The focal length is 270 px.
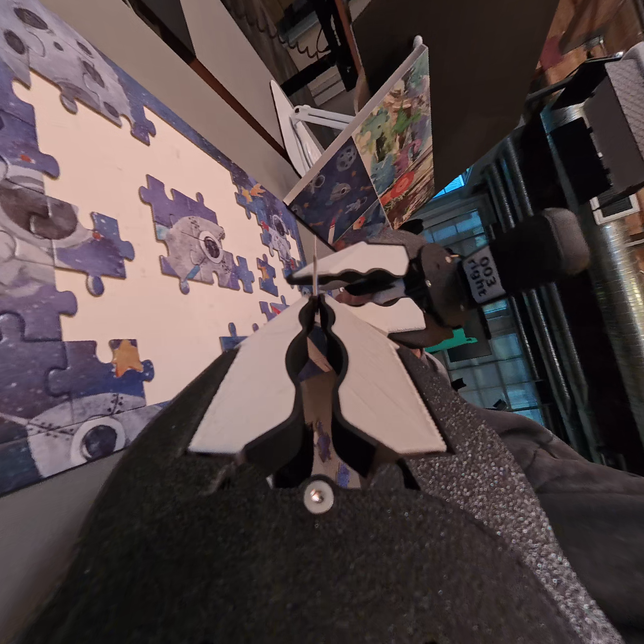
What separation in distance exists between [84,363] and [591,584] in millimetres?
479

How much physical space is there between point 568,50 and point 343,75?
3.354 m

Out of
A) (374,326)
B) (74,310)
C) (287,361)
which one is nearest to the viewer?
(287,361)

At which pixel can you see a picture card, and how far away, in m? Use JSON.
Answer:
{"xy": [376, 167], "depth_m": 0.385}

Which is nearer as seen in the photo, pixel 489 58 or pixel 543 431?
pixel 489 58

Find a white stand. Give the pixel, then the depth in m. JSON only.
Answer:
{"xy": [296, 128], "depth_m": 0.467}

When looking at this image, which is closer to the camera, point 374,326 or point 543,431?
point 374,326

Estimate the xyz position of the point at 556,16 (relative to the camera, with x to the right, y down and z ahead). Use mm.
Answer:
(2759, -3582, 3173)

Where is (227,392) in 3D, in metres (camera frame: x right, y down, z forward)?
(-0.027, 0.020, 0.078)

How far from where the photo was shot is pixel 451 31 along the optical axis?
12.41 inches

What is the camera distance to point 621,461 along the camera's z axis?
149.00 inches

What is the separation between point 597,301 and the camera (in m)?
3.426

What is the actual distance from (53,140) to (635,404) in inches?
186.01

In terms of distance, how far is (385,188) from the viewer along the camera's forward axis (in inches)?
17.40

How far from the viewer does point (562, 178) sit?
388.7cm

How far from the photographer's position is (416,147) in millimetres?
404

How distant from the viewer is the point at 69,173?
4.90 inches

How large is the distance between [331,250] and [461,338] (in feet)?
4.340

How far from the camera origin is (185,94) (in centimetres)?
22.1

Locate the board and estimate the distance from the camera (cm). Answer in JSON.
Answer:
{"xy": [139, 296], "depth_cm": 13.9}
